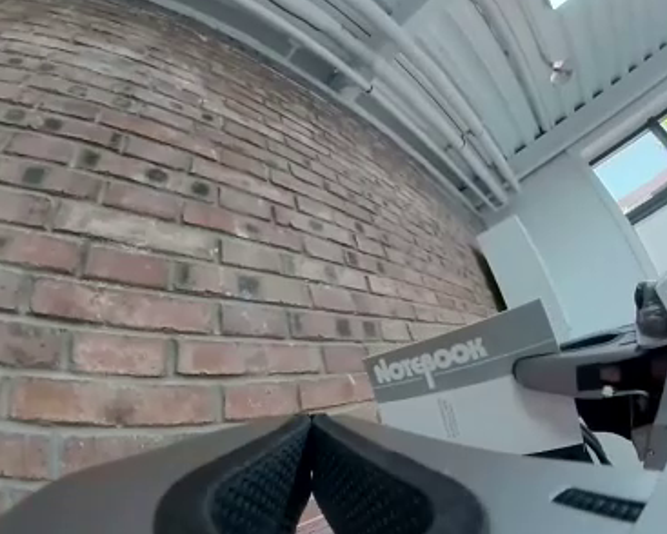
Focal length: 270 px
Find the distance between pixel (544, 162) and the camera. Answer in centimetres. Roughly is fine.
217 cm.
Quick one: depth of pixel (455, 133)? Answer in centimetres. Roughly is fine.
160 cm.
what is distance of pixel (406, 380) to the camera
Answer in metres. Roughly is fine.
0.27 m.
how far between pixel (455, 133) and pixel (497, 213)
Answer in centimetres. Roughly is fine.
122 cm.
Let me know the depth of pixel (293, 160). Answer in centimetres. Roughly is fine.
70 cm.
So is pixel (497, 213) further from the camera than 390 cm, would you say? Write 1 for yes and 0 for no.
0
